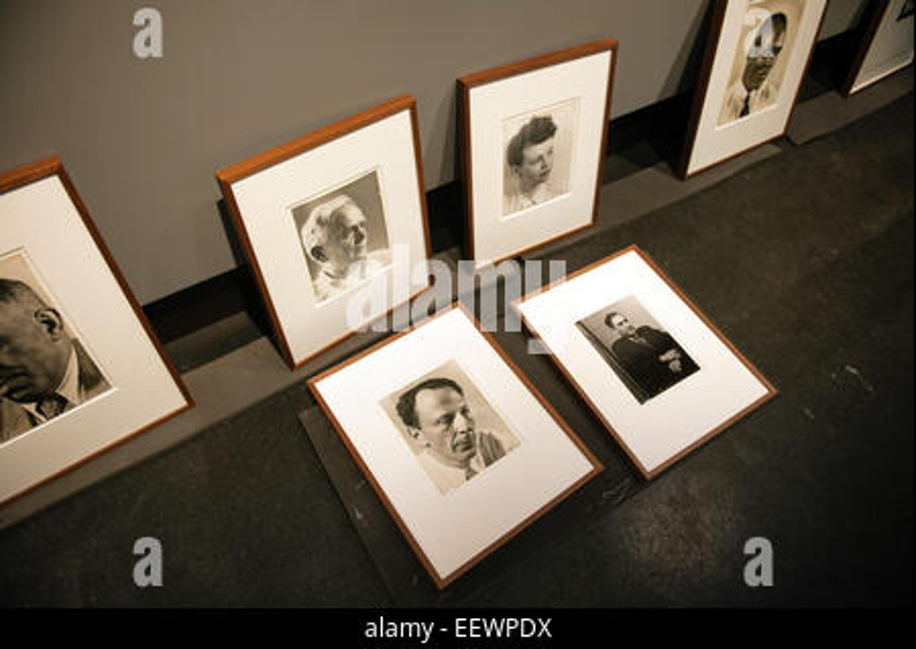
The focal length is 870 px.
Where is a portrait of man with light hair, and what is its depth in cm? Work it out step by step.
Position in the image: (342, 237)
Endpoints: (326, 300), (361, 178)
Size in the image = sqrt((361 - 326)^2 + (300 - 178)^2) = 127 px
Real size: about 27.2 cm
Depth = focal length * real size / size in the image = 870 * 27.2 / 127 = 186.3 cm
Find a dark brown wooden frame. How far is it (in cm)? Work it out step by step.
Position in the image: (385, 499)
Endpoints: (345, 361), (538, 517)
Size in the image = sqrt((538 - 345)^2 + (517 - 361)^2) = 248 px
Real size: about 48.6 cm
Depth = focal length * real size / size in the image = 870 * 48.6 / 248 = 170.5 cm
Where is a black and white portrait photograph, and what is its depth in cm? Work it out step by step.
Position in the image: (450, 426)
Endpoints: (410, 385), (487, 466)
Size in the image = sqrt((487 - 410)^2 + (466 - 385)^2) = 112 px
Real size: about 23.7 cm
Depth = focal length * real size / size in the image = 870 * 23.7 / 112 = 184.1 cm
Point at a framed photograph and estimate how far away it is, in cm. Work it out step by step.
Position in the image: (452, 440)
Endpoints: (367, 350), (532, 519)
Size in the image = sqrt((532 - 367)^2 + (519 - 350)^2) = 236 px
Real size: about 49.7 cm
Depth = focal length * real size / size in the image = 870 * 49.7 / 236 = 183.2 cm
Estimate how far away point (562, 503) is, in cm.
181.5
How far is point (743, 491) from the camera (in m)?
1.85
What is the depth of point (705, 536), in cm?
179.7
